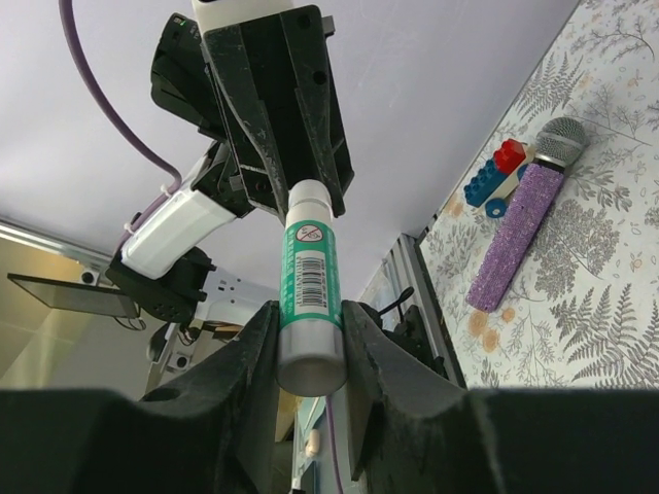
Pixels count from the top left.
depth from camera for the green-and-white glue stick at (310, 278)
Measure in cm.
From where the picture was taken, the green-and-white glue stick at (310, 278) is about 13.5 cm away.
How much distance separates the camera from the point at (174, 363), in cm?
The point at (174, 363) lies at roughly 104.9 cm from the camera.
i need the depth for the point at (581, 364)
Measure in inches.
The distance between the lens and the point at (581, 364) is 16.3 in.
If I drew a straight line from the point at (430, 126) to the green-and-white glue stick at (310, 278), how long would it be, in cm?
The estimated distance from the green-and-white glue stick at (310, 278) to the point at (430, 126) is 72.7 cm.
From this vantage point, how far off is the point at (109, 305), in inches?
The point at (109, 305) has a depth from the camera of 35.6 in.
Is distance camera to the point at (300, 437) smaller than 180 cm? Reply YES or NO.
YES
